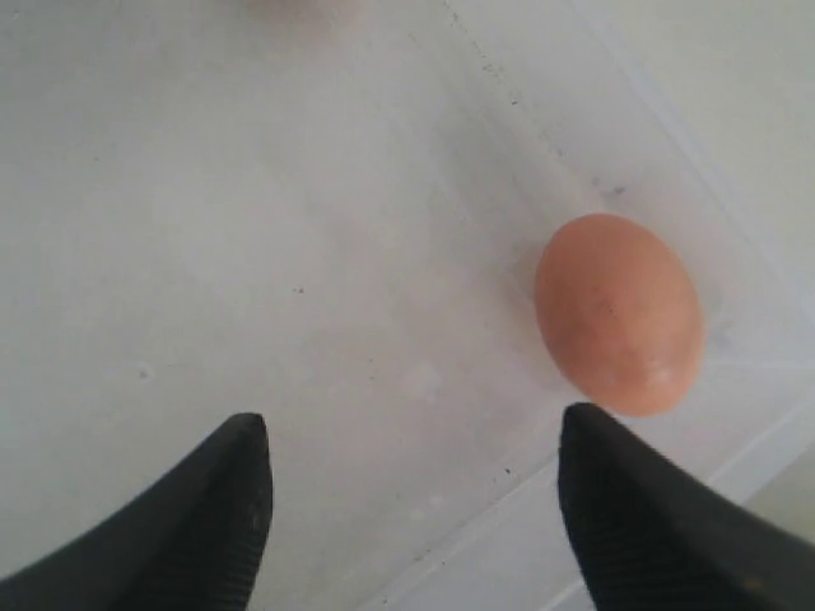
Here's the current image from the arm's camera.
(1) I need the width of the egg. Give it in cm. Number only.
Solution: 4.6
